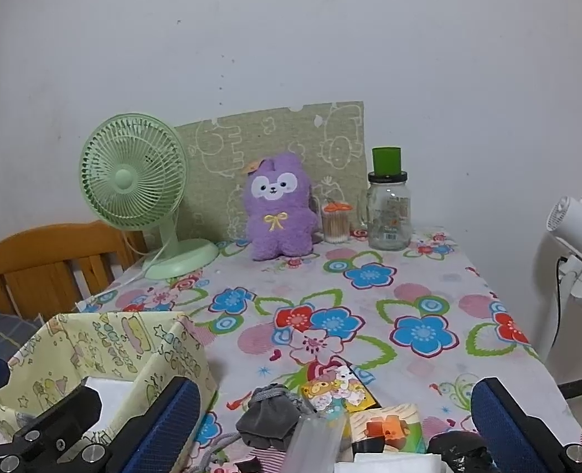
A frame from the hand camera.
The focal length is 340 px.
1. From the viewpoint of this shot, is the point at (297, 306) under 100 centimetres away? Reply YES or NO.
YES
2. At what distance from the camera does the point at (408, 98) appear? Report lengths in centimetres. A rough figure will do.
66 centimetres
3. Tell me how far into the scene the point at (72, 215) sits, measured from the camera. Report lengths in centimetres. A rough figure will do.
84 centimetres
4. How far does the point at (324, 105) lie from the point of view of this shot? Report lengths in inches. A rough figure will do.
27 inches
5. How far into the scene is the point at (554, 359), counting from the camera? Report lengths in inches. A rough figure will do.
33 inches
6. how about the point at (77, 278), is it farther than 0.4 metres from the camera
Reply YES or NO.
YES
